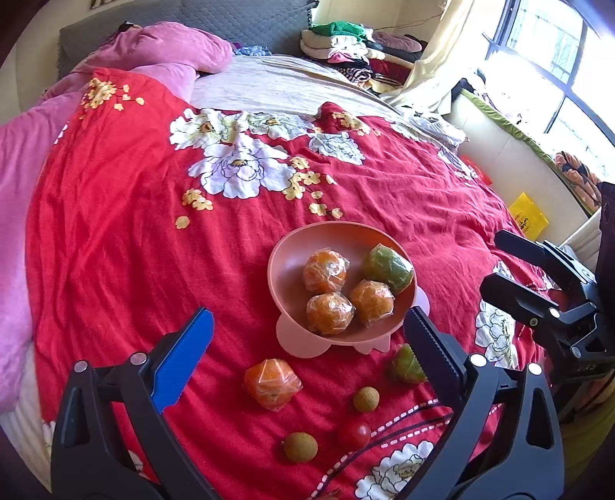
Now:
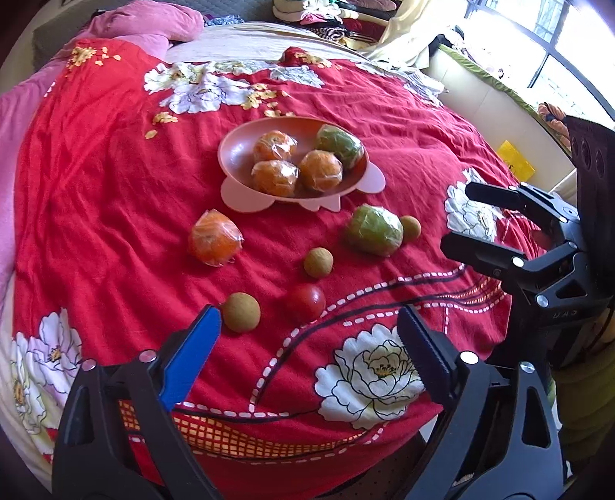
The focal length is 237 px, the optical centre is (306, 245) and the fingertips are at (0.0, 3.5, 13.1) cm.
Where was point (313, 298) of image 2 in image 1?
[361, 433]
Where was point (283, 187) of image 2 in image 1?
[339, 330]
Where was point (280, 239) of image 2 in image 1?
[333, 377]
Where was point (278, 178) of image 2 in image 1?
[336, 323]
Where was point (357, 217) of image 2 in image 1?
[404, 359]
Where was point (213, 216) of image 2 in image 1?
[275, 370]
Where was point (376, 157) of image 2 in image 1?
[421, 272]
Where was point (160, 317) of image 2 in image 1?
[226, 453]
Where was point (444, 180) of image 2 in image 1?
[478, 292]
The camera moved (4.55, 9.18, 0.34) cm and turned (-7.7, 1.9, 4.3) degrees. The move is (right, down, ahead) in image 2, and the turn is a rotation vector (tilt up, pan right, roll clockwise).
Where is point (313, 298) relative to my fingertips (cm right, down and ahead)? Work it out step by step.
Match in image 1: (361, 433)
Lens distortion: too large to triangulate
Depth by eye: about 15.6 cm
Right of the camera = (x - centre x) * depth / focal length = (313 - 306) * 15.6 / 237 = 0.5 cm
Down from the camera = (y - centre y) * depth / focal length = (298 - 245) * 15.6 / 237 = 3.5 cm
From the fingertips = (right, down, depth) - fingertips = (0.5, 3.5, 15.6) - (0.0, 3.5, 13.1) = (0.5, 0.0, 2.5) cm
Would closing now pinch that exact spot? no
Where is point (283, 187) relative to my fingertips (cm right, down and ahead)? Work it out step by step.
Match in image 1: (339, 330)
Lens distortion: small
Without the rotation = (339, 330) rotated by (7.7, -1.9, -4.3) degrees = (335, 293)
Parallax in y = 293 - 187 = 106 px
Pixels from centre = 293 - 245 = 48 px
Depth = (focal length * move down - pixels from centre * move ahead) / parallax = (237 * 9.18 - 48 * 0.34) / 106 = (2175.66 - 16.32) / 106 = 2159.34 / 106 = 20.4 cm
Right of the camera: about -2.1 cm
Down from the camera: about -5.1 cm
From the fingertips = (right, down, depth) - fingertips = (-2.1, -5.1, 20.4) - (0.0, 3.5, 13.1) = (-2.1, -8.6, 7.3) cm
Would closing now pinch that exact spot? no
